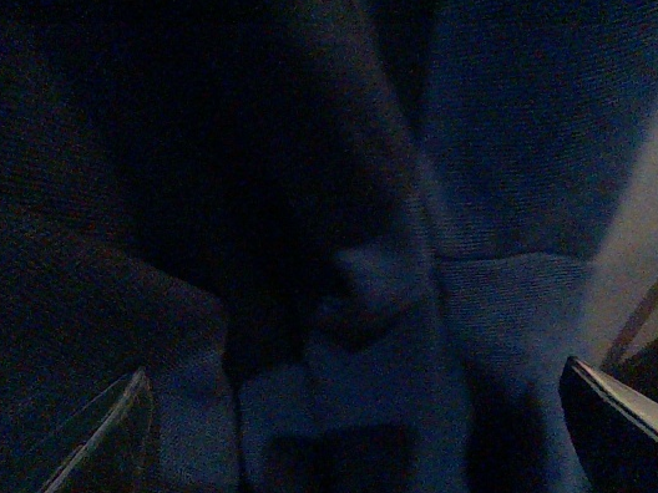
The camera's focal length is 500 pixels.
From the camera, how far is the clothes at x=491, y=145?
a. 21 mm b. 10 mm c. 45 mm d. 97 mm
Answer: d
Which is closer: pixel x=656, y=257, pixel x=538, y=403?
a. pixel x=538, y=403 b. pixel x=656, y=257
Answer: a
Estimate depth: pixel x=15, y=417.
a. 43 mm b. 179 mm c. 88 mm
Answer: c
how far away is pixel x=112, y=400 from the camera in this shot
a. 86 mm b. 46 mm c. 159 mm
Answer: a
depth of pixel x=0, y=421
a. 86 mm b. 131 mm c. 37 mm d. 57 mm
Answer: a
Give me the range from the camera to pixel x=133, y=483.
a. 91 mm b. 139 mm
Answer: a
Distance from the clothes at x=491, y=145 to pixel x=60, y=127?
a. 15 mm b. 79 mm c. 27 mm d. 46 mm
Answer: b
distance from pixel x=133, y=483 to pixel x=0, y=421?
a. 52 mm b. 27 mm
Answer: b
